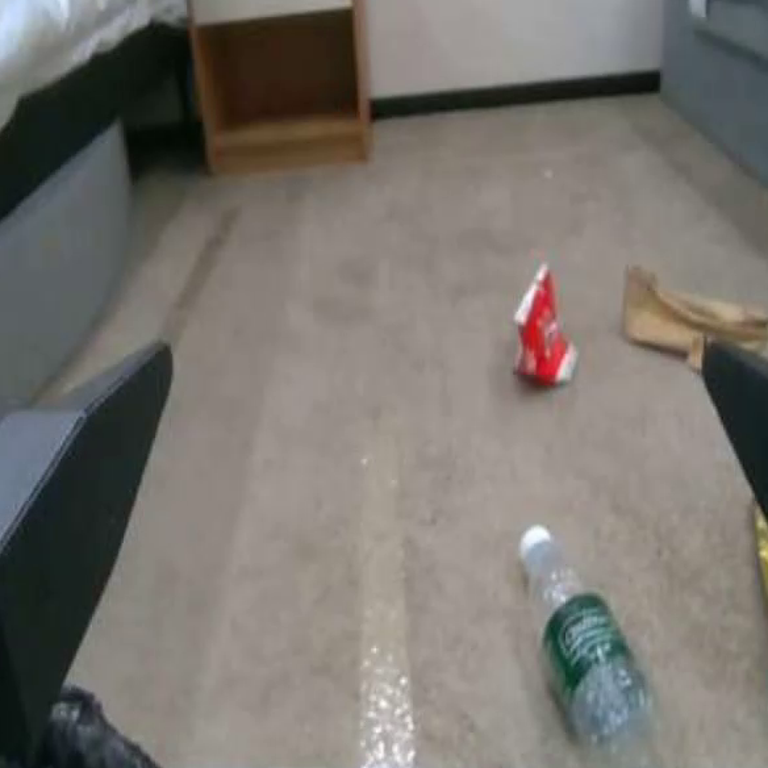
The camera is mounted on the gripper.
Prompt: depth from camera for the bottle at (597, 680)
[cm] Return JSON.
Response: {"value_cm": 45.3}

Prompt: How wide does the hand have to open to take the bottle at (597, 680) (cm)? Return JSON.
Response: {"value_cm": 5.6}

